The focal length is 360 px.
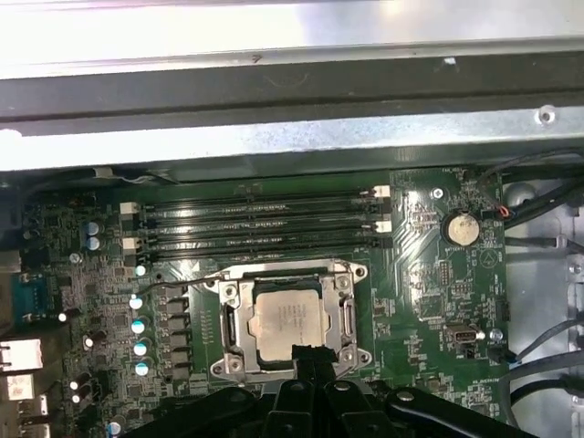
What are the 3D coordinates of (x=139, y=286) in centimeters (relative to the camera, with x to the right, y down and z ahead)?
(-9.7, 4.0, 22.8)

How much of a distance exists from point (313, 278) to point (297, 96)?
0.535ft

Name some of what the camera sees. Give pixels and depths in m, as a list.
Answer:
- board (429,284): 0.235 m
- cpu (285,321): 0.224 m

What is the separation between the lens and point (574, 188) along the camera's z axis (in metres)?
0.239

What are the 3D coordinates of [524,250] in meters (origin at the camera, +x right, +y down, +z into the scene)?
(0.164, 0.019, 0.252)

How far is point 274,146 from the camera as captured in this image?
0.256 feet

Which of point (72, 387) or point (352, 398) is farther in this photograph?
point (72, 387)

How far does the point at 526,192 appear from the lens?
9.81 inches

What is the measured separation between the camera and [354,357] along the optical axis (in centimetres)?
23.0

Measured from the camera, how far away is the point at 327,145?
0.258ft

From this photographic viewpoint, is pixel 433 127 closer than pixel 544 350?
Yes

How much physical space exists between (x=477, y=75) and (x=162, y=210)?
0.629 feet

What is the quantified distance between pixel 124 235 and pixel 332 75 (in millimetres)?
178

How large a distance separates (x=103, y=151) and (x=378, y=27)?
24.0 cm

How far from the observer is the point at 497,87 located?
0.078 meters

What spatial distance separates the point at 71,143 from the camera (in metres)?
0.076

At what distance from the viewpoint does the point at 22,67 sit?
0.801 ft
